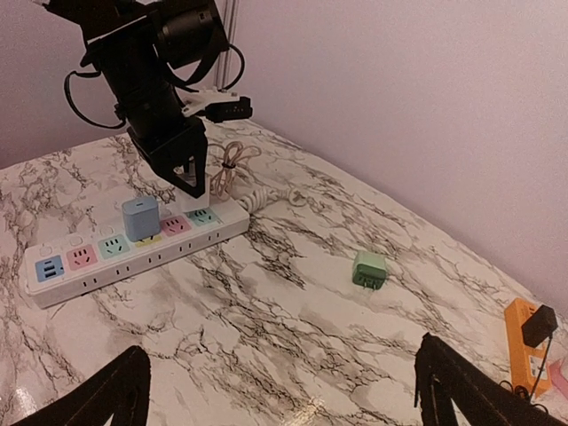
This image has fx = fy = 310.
### If y increases upward from the bottom of the image, is the y of the power strip at column 74, row 265 minus the y of the orange block at column 525, row 357 positive or negative?
positive

### Trimming the image upward from its lower edge, which of the small blue-grey block at column 140, row 213 or the orange block at column 525, row 357 is the first to be trimmed off?
the orange block

### If the camera were rotated 180 degrees about its viewing axis, would the power strip at column 74, row 265 appear to the right of the gripper?
yes

### Suppose this picture is shown in an ordinary, unmirrored preview. Does the orange block at column 525, row 357 appear on the left or right side of the power strip at column 74, row 265?
right

### If you subtract the horizontal image position of the orange block at column 525, row 357 from that of the small blue-grey block at column 140, row 213, measured from the left edge, is the result positive?
no

### Sweeping right in the camera image, does the gripper travel toward or away from the small blue-grey block at column 140, row 213?
away from

